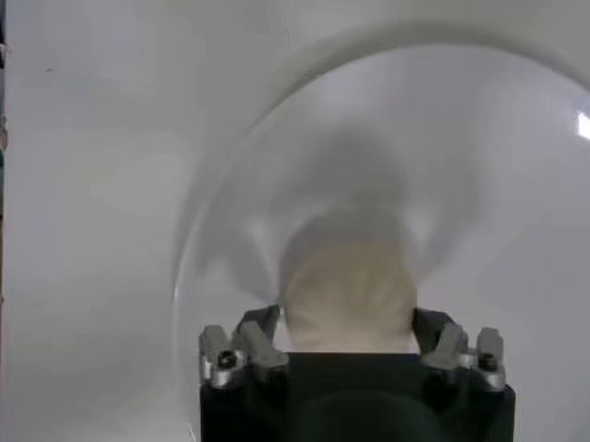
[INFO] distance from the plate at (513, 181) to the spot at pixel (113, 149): 24.3 centimetres
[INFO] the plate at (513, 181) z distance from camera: 24.3 centimetres
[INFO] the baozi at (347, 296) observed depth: 23.1 centimetres
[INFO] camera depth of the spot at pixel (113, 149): 23.5 centimetres
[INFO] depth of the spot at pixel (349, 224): 23.9 centimetres
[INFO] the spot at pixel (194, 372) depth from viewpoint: 22.9 centimetres
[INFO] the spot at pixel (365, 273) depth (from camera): 23.3 centimetres
